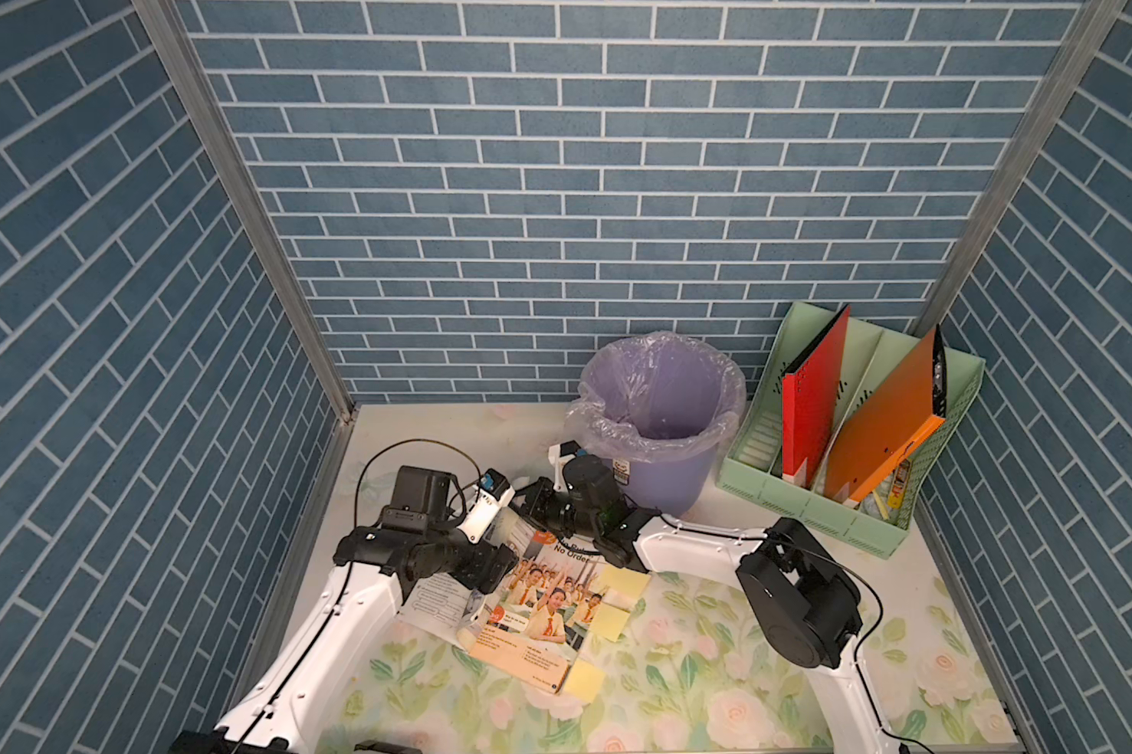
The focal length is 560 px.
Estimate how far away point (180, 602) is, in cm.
76.6
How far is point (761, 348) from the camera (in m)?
1.174
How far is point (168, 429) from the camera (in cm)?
74.4
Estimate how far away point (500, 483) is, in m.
0.728
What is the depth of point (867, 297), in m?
1.068
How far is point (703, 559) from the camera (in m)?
0.630
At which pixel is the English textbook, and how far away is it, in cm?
(533, 625), 90.1 cm
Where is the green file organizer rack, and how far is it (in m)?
(841, 425), 1.147 m
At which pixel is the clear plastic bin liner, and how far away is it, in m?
(647, 397), 1.023 m
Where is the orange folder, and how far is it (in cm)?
(897, 416), 80.4 cm
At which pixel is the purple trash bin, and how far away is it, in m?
(655, 405), 1.041 m
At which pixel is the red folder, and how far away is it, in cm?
(812, 393), 88.8 cm
